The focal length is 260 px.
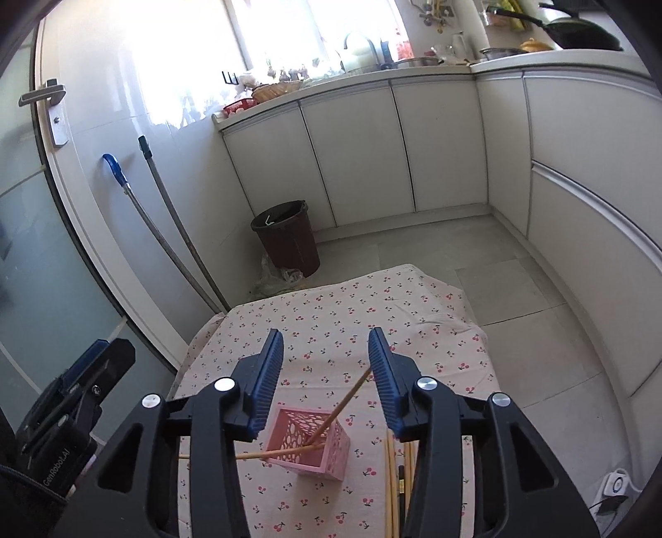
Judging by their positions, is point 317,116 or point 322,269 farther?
point 322,269

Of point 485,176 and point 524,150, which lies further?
point 485,176

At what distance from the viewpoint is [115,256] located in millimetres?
398

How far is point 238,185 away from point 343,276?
68.7cm

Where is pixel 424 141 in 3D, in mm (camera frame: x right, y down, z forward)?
(439, -591, 974)

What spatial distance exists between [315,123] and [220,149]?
1.511 feet

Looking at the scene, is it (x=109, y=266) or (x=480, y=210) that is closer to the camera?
(x=109, y=266)

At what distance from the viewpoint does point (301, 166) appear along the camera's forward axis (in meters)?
1.112

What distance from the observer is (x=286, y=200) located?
48.24 inches

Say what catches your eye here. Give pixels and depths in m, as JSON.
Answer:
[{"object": "pink perforated holder", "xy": [308, 445], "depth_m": 0.267}, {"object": "cherry-print tablecloth", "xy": [331, 315], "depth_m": 0.528}, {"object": "dark bin", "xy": [288, 238], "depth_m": 1.031}]

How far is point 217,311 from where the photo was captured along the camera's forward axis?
2.277ft

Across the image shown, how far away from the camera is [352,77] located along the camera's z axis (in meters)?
0.839

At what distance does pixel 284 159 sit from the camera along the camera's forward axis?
1096 millimetres

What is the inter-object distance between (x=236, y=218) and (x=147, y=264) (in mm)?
593

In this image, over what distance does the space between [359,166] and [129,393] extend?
117.3 centimetres

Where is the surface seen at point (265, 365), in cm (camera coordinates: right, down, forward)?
(-2.4, 3.6, 9.3)

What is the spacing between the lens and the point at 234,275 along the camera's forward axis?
1038mm

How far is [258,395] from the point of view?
0.079 meters
